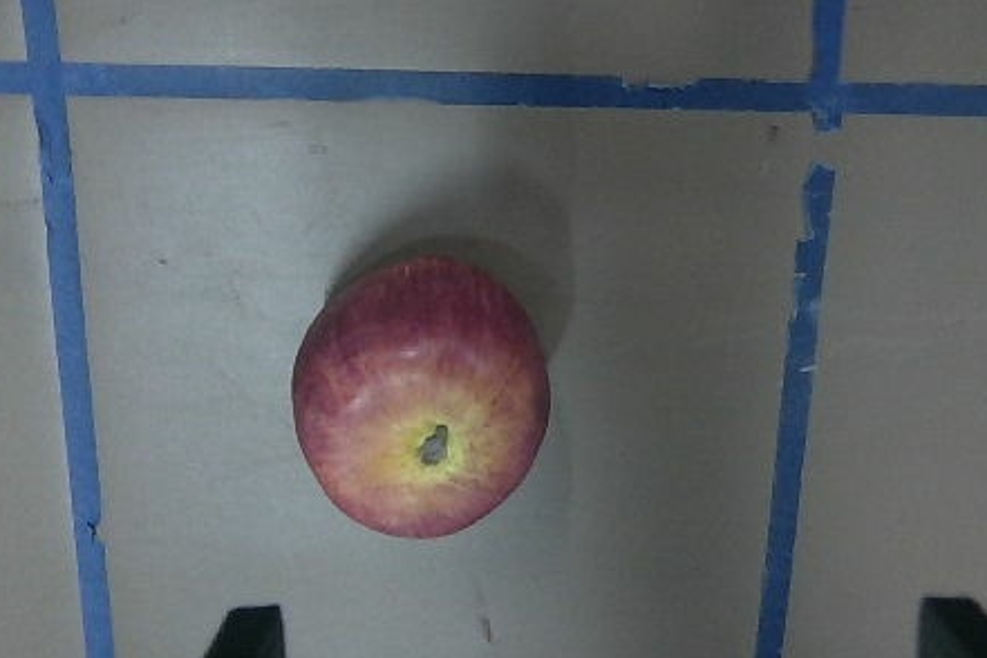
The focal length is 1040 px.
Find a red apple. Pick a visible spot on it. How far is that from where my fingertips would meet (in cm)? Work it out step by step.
Where the fingertips would meet: pixel (594, 625), depth ≈ 16.0 cm
Red apple: pixel (421, 372), depth ≈ 27.8 cm
Ahead = object depth - fingertip depth = 27.8 - 16.0 = 11.8 cm
Right of the fingertips ≈ -3.7 cm
Down from the fingertips ≈ -2.5 cm
Total distance = sqrt(ahead^2 + right^2 + down^2) = sqrt(11.8^2 + (-3.7)^2 + (-2.5)^2) = 12.6 cm
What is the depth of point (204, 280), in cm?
33.3
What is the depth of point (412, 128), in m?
0.32
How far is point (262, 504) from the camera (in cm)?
35.8
